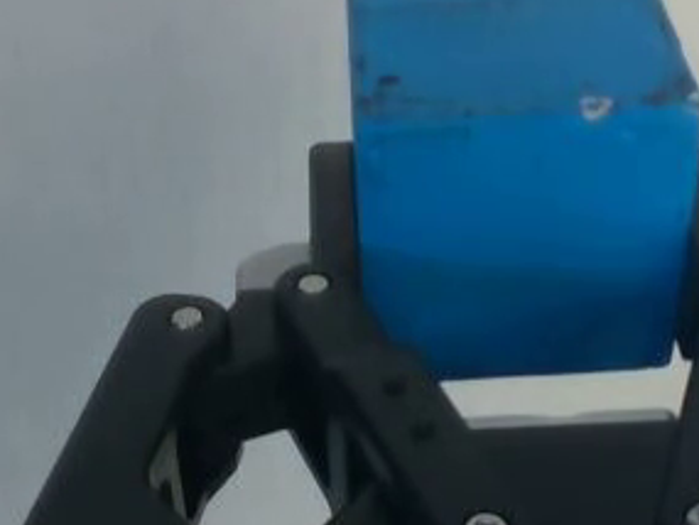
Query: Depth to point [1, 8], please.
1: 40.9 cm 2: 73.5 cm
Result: 1
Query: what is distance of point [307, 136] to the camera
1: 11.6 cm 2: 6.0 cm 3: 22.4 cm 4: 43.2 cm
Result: 4
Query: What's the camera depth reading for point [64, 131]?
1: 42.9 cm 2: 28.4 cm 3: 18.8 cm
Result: 1
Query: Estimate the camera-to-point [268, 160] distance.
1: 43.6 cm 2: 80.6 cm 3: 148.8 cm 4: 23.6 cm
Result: 1
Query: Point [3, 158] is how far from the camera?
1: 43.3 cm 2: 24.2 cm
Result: 1
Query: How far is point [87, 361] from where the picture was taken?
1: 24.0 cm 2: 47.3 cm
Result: 2
